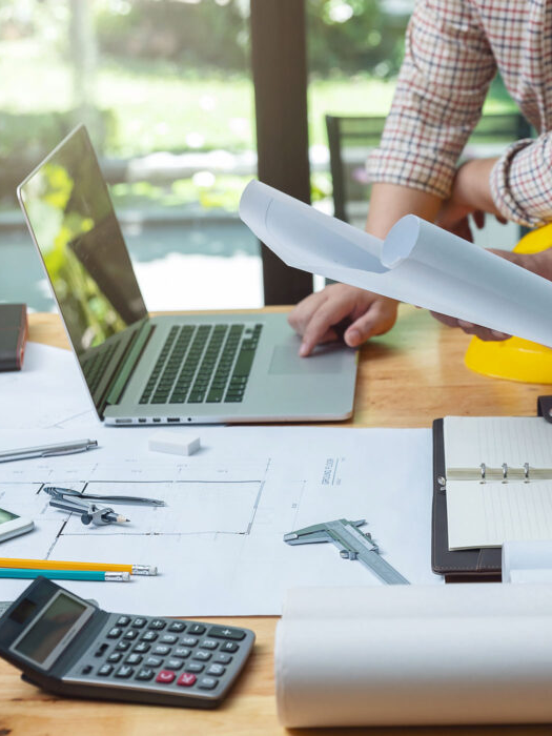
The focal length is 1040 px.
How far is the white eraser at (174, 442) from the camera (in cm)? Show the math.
Opposite edges: (147, 442), (201, 446)
Actual size ≈ 5.2 cm
Apparent size = √((201 - 147)² + (446 - 442)²) = 54 px
Distance = focal length · actual size / apparent size = 1040 · 5.2 / 54 = 100.1 cm
